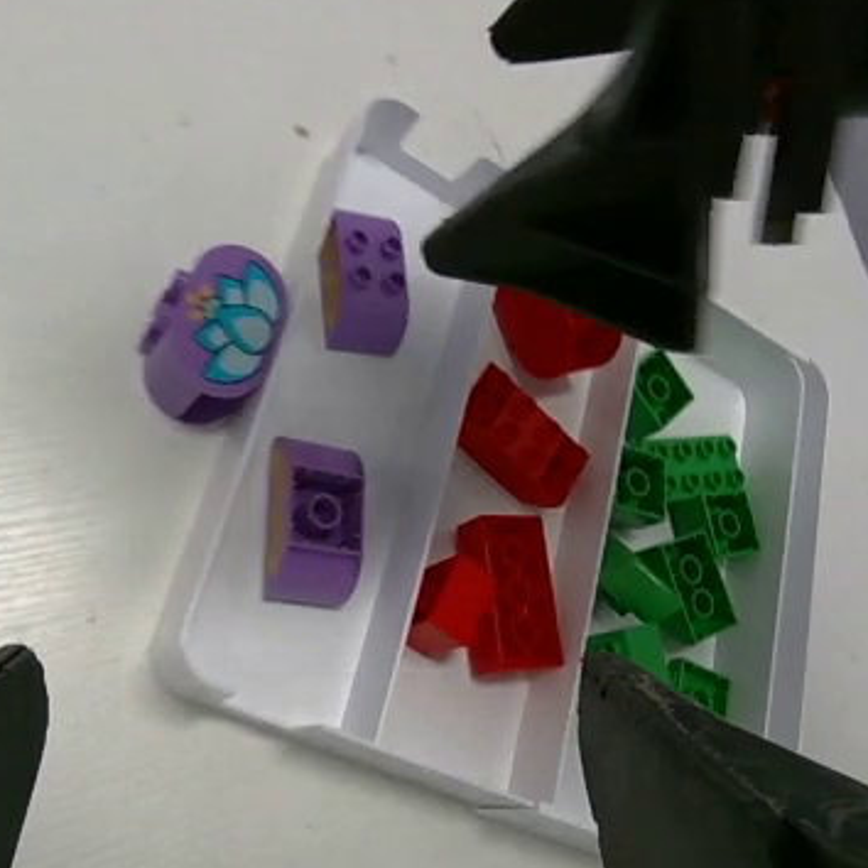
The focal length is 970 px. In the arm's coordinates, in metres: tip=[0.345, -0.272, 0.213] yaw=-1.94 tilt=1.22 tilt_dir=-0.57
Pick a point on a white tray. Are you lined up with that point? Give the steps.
White tray: at (329, 677)
Going straight down, the gripper lands at: (35, 763)
Offset right in the image ≈ 0.106 m
Offset up in the image ≈ 0.038 m
Image right, in the arm's axes = (cos(yaw), sin(yaw)) = (cos(-1.94), sin(-1.94)) = (-0.361, -0.933)
Image up, in the arm's axes = (-sin(yaw), cos(yaw)) = (0.933, -0.361)
Move = offset right × image right + offset up × image up = 0.106 × (-0.361, -0.933) + 0.038 × (0.933, -0.361) = (-0.003, -0.113) m
Goal = tip + move = (0.345, -0.272) + (-0.003, -0.113) = (0.342, -0.385) m
Length of the move = √((-0.003)² + (-0.113)²) = 0.113 m
Lined up (within 0.02 m)? 0.113 ≥ 0.02, so no
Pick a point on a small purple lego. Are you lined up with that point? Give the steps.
Small purple lego: at (364, 246)
Going straight down, the gripper lands at: (35, 763)
Offset right in the image ≈ 0.104 m
Offset up in the image ≈ 0.212 m
Image right, in the arm's axes = (cos(yaw), sin(yaw)) = (cos(-1.94), sin(-1.94)) = (-0.361, -0.933)
Image up, in the arm's axes = (-sin(yaw), cos(yaw)) = (0.933, -0.361)
Move = offset right × image right + offset up × image up = 0.104 × (-0.361, -0.933) + 0.212 × (0.933, -0.361) = (0.160, -0.174) m
Goal = tip + move = (0.345, -0.272) + (0.160, -0.174) = (0.505, -0.446) m
Length of the move = √(0.160² + (-0.174)²) = 0.236 m
Lined up (within 0.02 m)? 0.236 ≥ 0.02, so no
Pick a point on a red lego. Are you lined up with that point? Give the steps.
Red lego: at (511, 437)
Going straight down, the gripper lands at: (35, 763)
Offset right in the image ≈ 0.177 m
Offset up in the image ≈ 0.143 m
Image right, in the arm's axes = (cos(yaw), sin(yaw)) = (cos(-1.94), sin(-1.94)) = (-0.361, -0.933)
Image up, in the arm's axes = (-sin(yaw), cos(yaw)) = (0.933, -0.361)
Move = offset right × image right + offset up × image up = 0.177 × (-0.361, -0.933) + 0.143 × (0.933, -0.361) = (0.070, -0.217) m
Goal = tip + move = (0.345, -0.272) + (0.070, -0.217) = (0.415, -0.489) m
Length of the move = √(0.070² + (-0.217)²) = 0.228 m
Lined up (within 0.02 m)? 0.228 ≥ 0.02, so no
